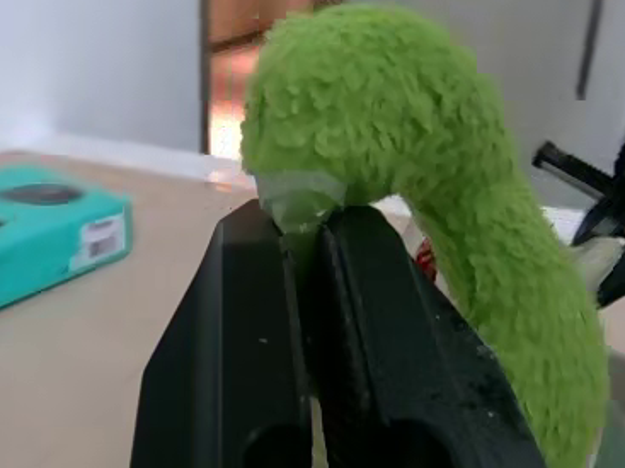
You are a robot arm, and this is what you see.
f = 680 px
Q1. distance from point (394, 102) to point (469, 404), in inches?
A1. 1.5

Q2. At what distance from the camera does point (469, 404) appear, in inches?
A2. 2.5

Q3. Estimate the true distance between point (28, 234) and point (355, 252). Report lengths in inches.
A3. 16.1

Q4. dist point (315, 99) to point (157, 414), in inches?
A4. 1.6

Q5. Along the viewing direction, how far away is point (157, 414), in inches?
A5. 2.5

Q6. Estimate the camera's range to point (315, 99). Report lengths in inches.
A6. 3.1

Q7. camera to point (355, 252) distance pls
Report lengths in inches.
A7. 3.0

